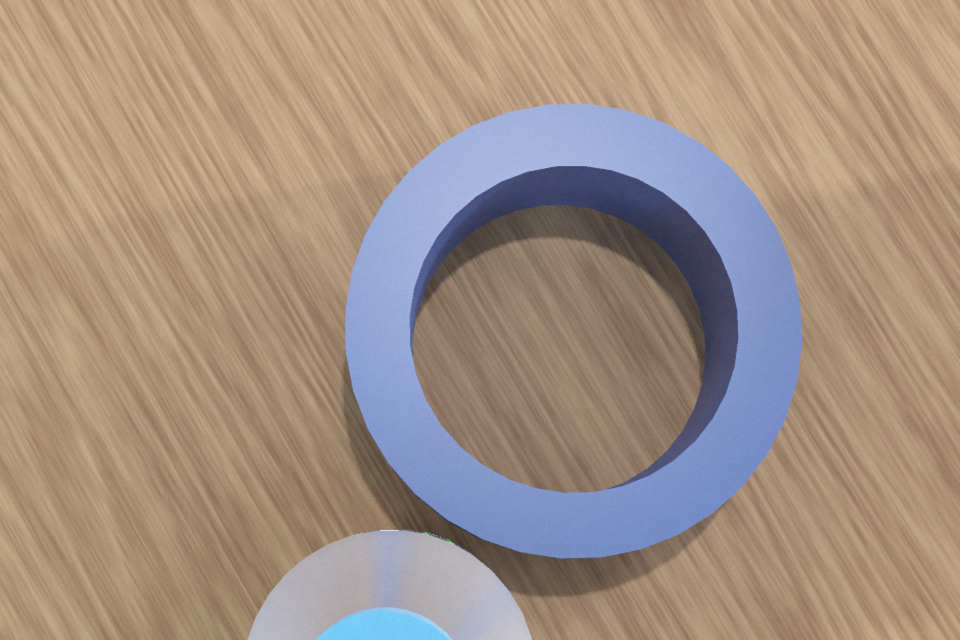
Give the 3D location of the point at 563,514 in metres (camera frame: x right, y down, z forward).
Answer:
(0.019, 0.044, 0.380)

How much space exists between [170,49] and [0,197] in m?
0.059

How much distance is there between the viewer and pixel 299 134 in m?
0.438

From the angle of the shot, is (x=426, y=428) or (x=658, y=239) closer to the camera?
(x=426, y=428)

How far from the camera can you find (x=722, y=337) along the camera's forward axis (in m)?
0.408

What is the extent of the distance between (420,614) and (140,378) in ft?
0.528

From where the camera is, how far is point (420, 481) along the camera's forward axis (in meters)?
0.380

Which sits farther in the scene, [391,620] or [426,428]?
[426,428]

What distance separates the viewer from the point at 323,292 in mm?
434

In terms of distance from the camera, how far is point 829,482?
431 millimetres

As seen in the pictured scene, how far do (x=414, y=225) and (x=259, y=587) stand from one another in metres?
0.105

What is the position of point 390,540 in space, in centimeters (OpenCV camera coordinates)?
(-1.7, 4.2, 31.7)

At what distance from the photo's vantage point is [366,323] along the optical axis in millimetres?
384

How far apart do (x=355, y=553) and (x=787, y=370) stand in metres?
0.123

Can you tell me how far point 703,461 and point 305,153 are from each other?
135mm

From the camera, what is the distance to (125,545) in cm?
42.4

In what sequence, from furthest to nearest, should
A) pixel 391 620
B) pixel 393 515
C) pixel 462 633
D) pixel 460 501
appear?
pixel 393 515
pixel 460 501
pixel 462 633
pixel 391 620

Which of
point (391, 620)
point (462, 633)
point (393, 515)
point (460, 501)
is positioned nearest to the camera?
point (391, 620)

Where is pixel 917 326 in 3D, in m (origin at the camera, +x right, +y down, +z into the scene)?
(0.114, 0.002, 0.436)

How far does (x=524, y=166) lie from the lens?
39.0 cm

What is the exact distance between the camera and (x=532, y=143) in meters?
0.391

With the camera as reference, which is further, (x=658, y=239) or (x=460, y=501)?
(x=658, y=239)

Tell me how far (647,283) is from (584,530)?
83mm
